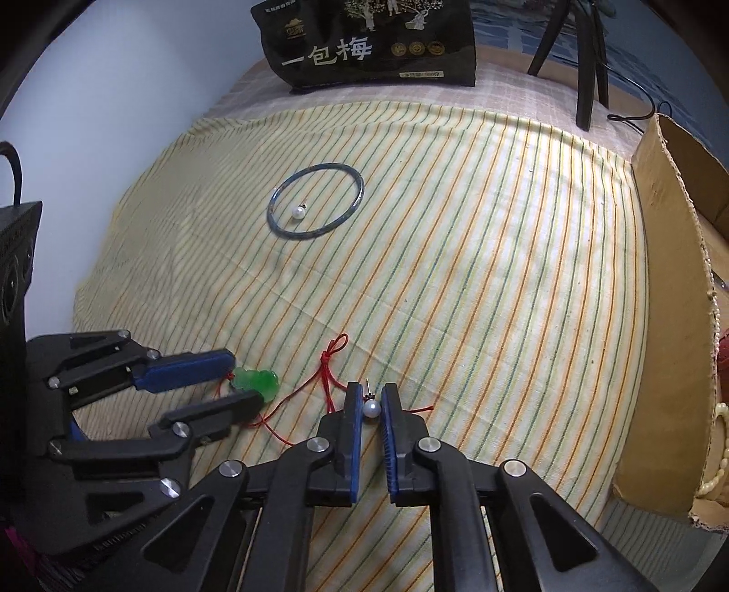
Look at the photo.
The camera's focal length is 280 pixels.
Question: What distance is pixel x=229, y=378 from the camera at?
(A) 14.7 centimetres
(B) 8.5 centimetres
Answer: A

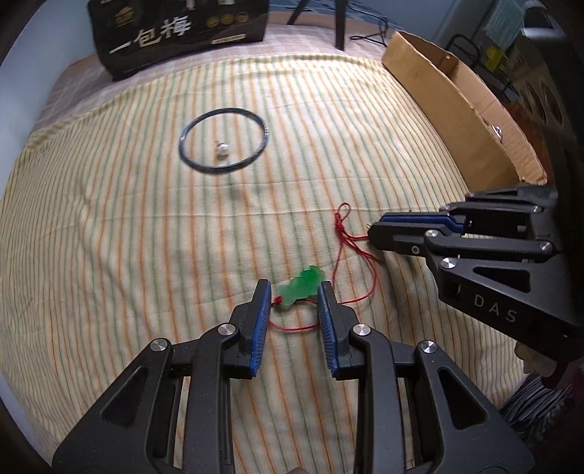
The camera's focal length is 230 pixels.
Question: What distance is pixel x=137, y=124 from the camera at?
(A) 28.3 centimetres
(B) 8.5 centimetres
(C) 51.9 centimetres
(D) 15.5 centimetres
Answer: D

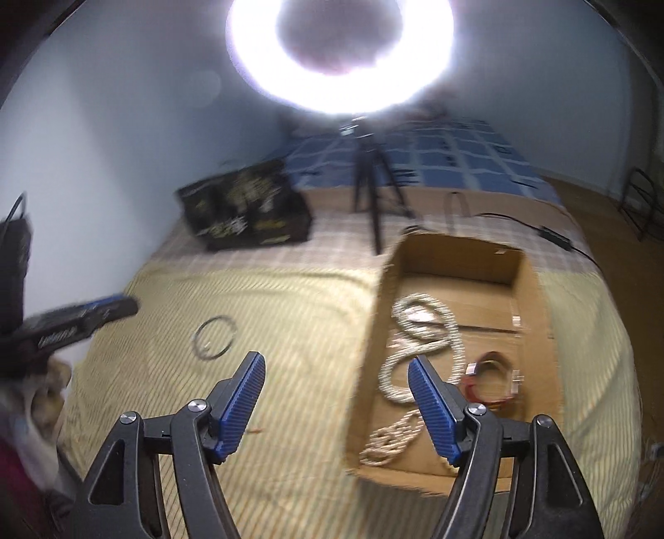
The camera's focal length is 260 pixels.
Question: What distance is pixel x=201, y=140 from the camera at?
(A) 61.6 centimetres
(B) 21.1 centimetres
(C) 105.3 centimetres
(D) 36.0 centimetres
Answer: A

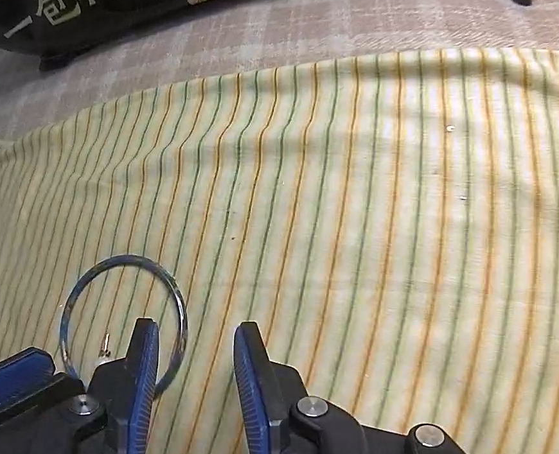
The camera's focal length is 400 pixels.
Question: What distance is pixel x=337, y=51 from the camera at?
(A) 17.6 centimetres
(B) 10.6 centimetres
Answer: A

